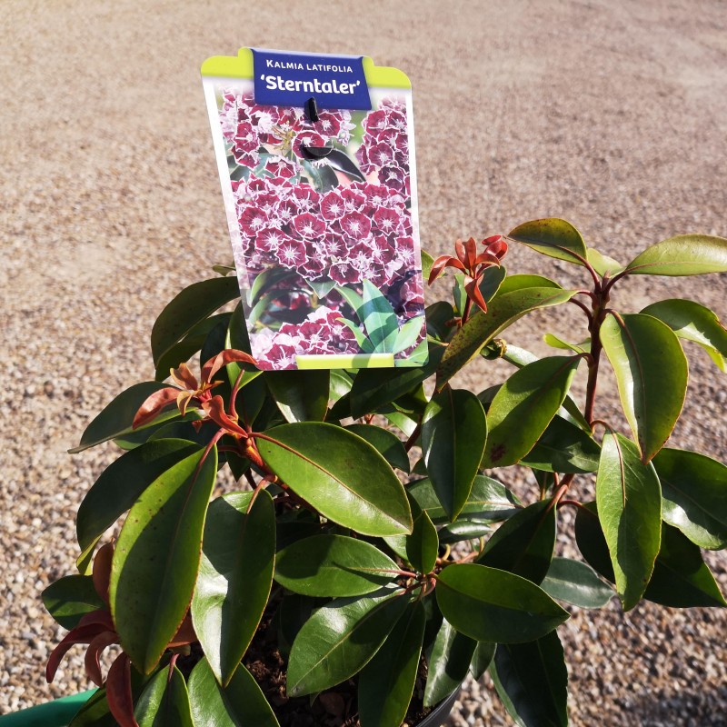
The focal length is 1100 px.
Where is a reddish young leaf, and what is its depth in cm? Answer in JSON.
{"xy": [96, 653], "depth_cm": 46.2}
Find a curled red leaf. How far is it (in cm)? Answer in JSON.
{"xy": [154, 405], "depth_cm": 42.6}
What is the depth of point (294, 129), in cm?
47.5
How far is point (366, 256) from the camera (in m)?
0.48
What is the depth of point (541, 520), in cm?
54.3
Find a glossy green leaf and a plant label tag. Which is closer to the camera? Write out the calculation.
Glossy green leaf: at (160, 559), depth ≈ 42.1 cm
Plant label tag: at (319, 206), depth ≈ 47.6 cm
Depths: 42.1 < 47.6
Answer: glossy green leaf
